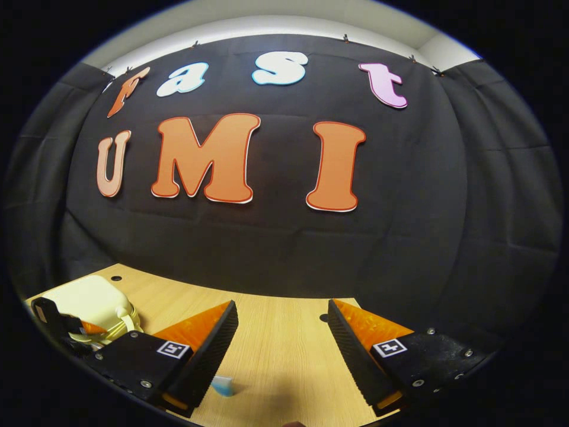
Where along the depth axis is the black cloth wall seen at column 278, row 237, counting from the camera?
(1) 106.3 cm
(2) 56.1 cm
2
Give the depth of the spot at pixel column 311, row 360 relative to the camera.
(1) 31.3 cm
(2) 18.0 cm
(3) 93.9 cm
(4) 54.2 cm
1
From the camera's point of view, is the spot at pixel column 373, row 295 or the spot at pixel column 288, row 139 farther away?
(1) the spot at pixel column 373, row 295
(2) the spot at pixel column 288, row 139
1
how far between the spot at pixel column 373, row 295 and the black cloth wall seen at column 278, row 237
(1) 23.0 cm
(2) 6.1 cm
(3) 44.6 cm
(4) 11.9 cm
3
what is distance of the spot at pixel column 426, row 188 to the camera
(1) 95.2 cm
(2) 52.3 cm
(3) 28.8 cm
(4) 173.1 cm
2
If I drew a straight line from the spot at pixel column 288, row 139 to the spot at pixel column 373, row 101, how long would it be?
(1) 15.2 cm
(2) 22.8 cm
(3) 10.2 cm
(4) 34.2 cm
4
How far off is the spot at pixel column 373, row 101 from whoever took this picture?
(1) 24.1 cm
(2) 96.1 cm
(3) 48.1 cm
3
